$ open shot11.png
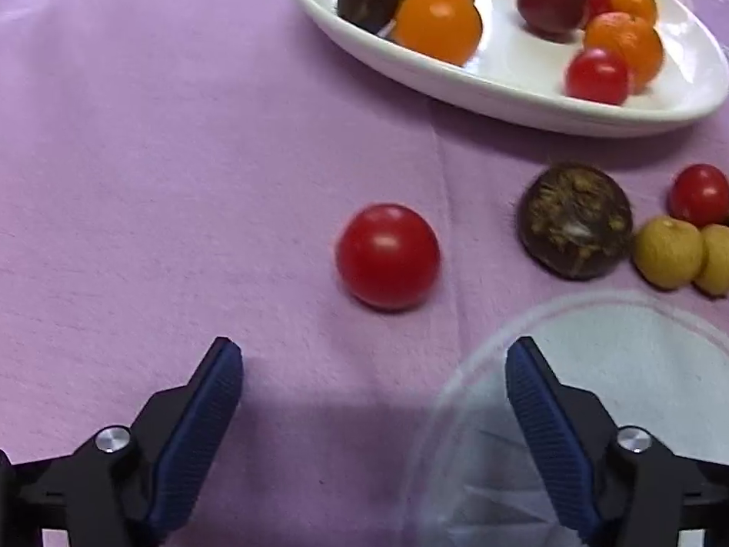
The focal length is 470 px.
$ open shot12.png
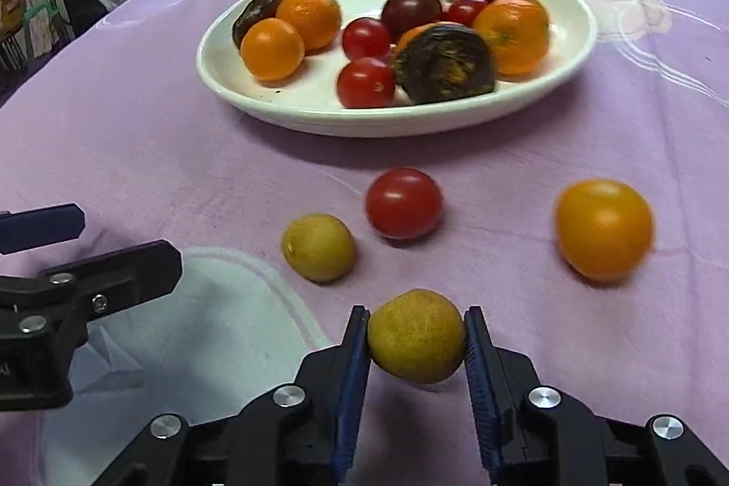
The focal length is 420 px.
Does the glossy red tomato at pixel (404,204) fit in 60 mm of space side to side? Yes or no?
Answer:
yes
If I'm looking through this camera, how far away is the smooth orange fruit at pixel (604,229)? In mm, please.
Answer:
134 mm
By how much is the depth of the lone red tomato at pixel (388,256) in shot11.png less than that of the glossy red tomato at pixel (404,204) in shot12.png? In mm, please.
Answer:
24 mm
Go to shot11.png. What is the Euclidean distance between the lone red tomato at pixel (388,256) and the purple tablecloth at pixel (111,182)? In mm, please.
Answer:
118 mm
